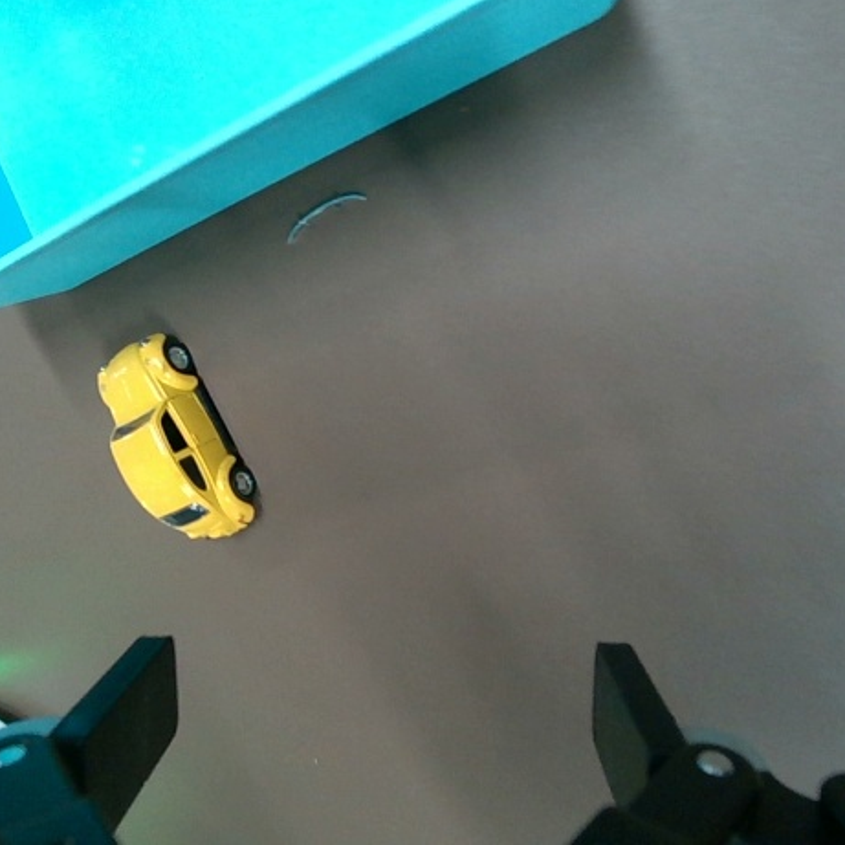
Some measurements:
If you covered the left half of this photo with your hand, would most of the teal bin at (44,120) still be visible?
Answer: no
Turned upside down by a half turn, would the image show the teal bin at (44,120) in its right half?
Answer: yes
